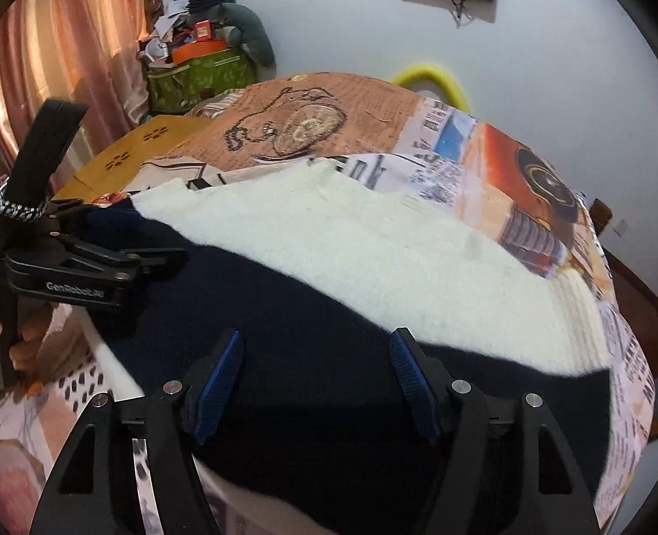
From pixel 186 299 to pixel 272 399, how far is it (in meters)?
0.081

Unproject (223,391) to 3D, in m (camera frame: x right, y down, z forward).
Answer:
(-0.037, 0.044, 0.083)

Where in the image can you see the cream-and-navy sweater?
(366, 258)

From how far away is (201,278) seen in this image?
0.497 ft

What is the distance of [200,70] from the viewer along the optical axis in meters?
0.948

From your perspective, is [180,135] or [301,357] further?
[180,135]

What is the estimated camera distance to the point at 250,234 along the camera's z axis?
182 mm

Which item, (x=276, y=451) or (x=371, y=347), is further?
(x=371, y=347)

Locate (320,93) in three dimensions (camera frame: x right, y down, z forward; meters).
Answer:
(-0.012, -0.343, 0.449)

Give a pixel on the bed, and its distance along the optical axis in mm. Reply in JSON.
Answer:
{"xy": [473, 154], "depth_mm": 373}

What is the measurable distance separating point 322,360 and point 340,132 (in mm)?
358

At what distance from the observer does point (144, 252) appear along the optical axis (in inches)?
5.49

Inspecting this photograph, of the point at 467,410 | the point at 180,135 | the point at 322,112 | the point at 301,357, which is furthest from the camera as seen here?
the point at 180,135

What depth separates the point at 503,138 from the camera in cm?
38.0

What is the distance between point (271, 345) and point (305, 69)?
151.6 centimetres

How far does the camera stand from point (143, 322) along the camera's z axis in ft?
0.425

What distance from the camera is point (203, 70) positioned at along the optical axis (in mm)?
961

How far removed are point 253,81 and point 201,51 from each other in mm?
429

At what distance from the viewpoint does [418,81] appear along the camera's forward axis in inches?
37.43
